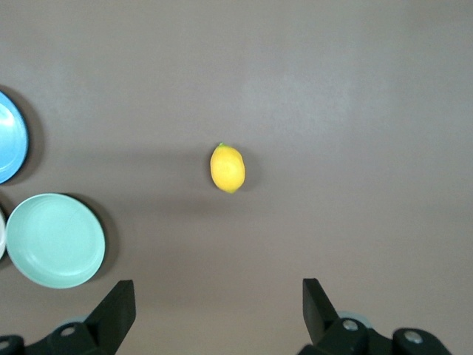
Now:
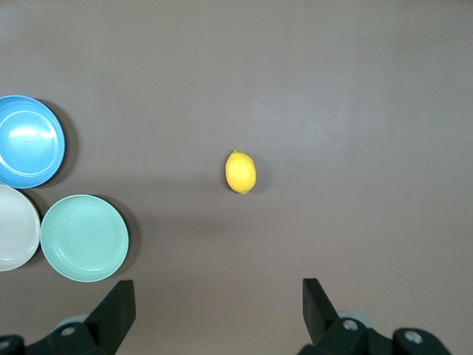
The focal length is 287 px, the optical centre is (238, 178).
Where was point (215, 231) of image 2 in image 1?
[201, 232]
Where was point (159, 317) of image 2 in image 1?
[142, 323]
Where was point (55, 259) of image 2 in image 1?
[26, 264]
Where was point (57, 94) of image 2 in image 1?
[15, 78]
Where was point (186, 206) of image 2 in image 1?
[168, 205]
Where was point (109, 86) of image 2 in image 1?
[75, 69]
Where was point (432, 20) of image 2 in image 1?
out of view
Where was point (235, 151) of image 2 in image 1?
[221, 145]
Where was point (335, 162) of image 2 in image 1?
[334, 155]
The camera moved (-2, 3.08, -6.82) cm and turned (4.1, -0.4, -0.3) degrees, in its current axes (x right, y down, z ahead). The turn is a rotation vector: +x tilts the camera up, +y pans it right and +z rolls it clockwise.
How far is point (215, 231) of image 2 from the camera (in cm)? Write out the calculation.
In image 1: (201, 232)
Lens distortion: small
With the camera's turn undone = (201, 232) rotated by (-4.1, 0.4, 0.3) degrees = (202, 253)
Parallax in y = 253 − 231 = 22 px
Pixels from centre = 253 − 178 = 75 px
Depth = (focal length × move down − pixels from centre × move ahead) / parallax = (287 × 3.08 − 75 × (-6.82)) / 22 = (883.96 − (-511.5)) / 22 = 1395.46 / 22 = 63.4 cm
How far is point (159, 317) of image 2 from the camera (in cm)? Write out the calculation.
In image 1: (142, 323)
Lens distortion: small
With the camera's turn undone = (142, 323) rotated by (-4.1, 0.4, 0.3) degrees = (140, 349)
Parallax in y = 349 − 317 = 32 px
Pixels from centre = 349 − 178 = 171 px
Depth = (focal length × move down − pixels from centre × move ahead) / parallax = (287 × 3.08 − 171 × (-6.82)) / 32 = (883.96 − (-1166.22)) / 32 = 2050.18 / 32 = 64.1 cm
